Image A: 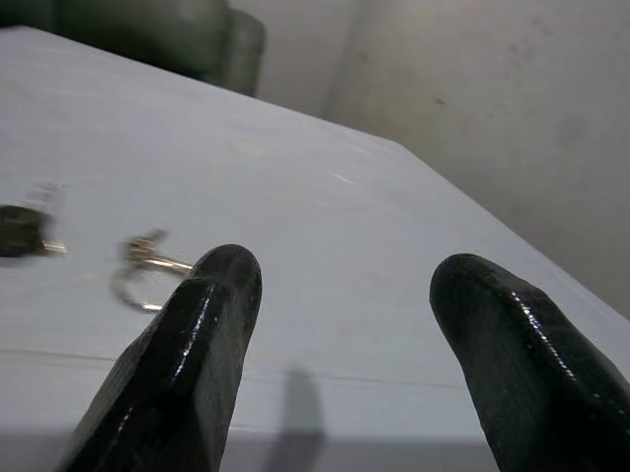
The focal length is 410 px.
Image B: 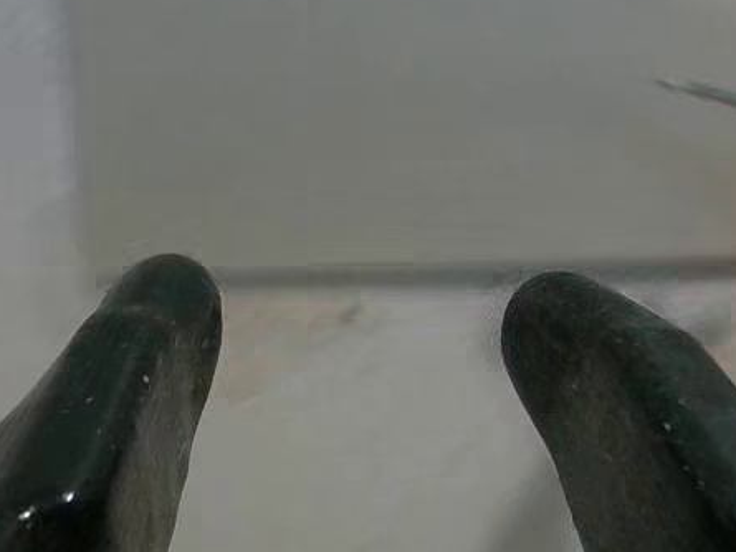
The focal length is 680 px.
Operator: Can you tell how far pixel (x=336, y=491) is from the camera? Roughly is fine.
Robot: Maybe 29 centimeters.
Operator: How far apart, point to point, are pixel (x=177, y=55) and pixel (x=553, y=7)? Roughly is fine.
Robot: Best guess: 12 centimeters.
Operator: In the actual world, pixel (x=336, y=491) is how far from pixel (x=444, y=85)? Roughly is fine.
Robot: It comes to 17 centimeters.
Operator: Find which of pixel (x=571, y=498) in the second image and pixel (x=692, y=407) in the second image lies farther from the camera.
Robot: Pixel (x=571, y=498) in the second image is further.
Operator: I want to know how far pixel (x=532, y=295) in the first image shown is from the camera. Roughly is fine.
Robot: Depth: 7 centimeters.
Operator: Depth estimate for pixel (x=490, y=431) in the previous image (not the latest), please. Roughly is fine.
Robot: 8 centimeters from the camera.
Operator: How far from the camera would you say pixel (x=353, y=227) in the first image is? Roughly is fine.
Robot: About 38 centimeters from the camera.
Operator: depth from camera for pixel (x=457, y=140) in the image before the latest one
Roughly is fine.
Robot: Its depth is about 91 centimeters.
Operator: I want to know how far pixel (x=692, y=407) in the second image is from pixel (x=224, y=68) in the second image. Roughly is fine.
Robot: roughly 18 centimeters
